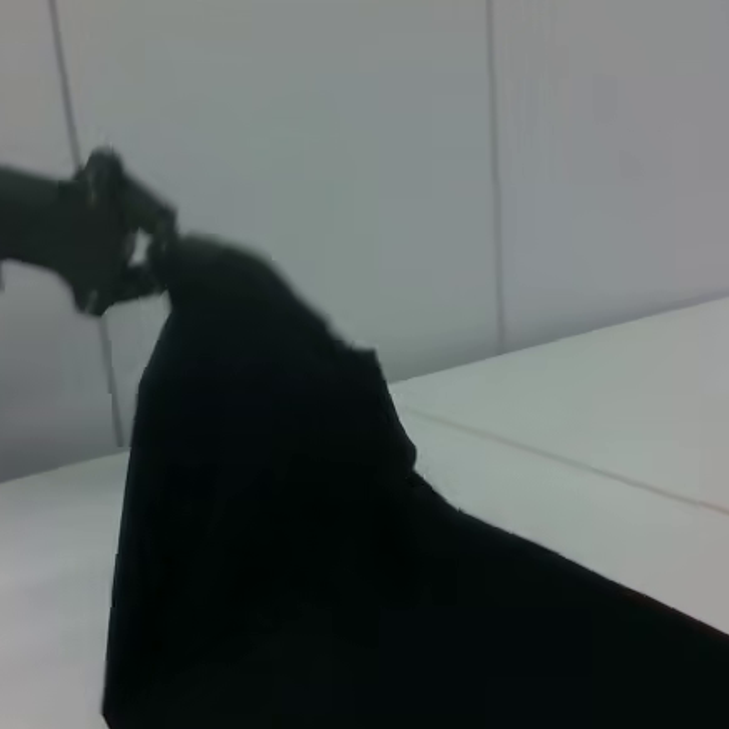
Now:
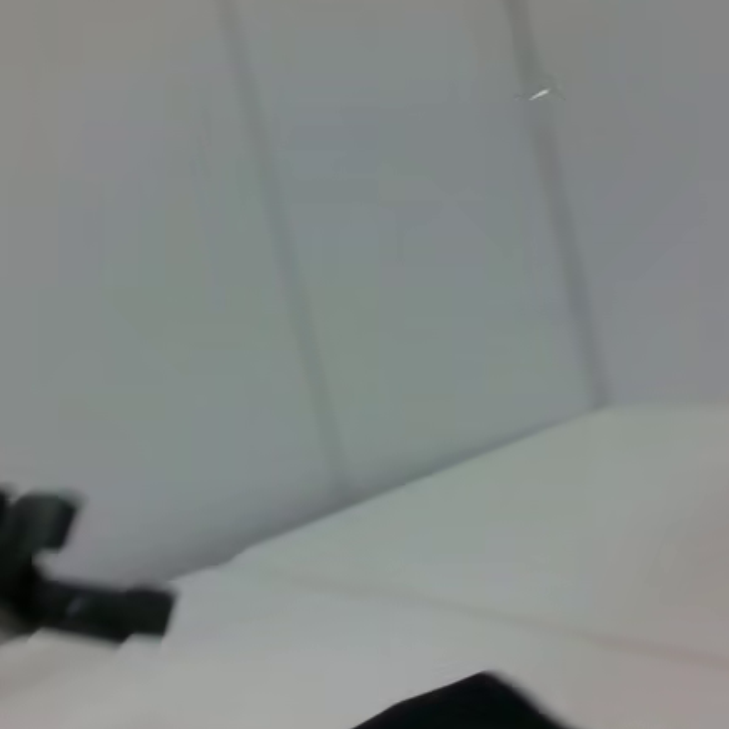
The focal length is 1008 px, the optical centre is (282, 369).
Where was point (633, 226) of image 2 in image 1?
out of view
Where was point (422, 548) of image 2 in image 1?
[591, 403]
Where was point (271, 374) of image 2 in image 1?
[446, 198]
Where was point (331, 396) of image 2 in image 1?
[508, 229]
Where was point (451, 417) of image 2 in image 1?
[638, 268]
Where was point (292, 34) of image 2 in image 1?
out of view
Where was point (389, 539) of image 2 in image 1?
[553, 389]
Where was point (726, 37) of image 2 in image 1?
out of view
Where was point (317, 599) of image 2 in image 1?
[469, 442]
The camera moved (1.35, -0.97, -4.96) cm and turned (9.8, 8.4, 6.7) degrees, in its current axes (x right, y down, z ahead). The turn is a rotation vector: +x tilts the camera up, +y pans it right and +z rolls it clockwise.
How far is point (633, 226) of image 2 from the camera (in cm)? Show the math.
Same point in image 1: out of view, so can't triangulate
Depth ~ 115.5 cm
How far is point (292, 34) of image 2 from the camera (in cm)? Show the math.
Same point in image 1: out of view, so can't triangulate
Depth ~ 105.2 cm
